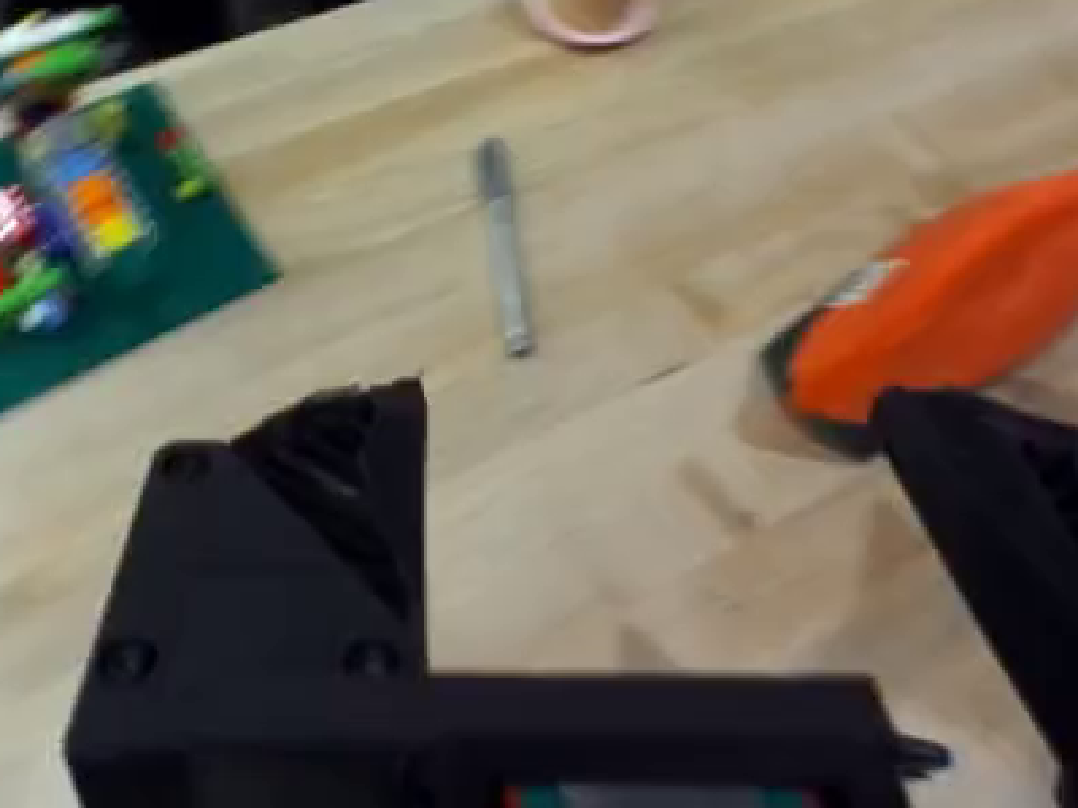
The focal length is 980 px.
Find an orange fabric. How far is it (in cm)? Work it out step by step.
Position in the image: (995, 271)
Endpoints: (941, 218), (1014, 365)
Size in the image = √((1014 − 941)² + (365 − 218)²) = 164 px
True size ≈ 8.0 cm
Depth = focal length × true size ÷ size in the image = 980 × 8.0 ÷ 164 = 47.8 cm
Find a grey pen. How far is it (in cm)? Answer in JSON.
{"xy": [493, 155], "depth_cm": 56.2}
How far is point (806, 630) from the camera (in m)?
0.443
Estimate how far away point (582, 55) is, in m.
0.626
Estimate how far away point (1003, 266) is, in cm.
44.8
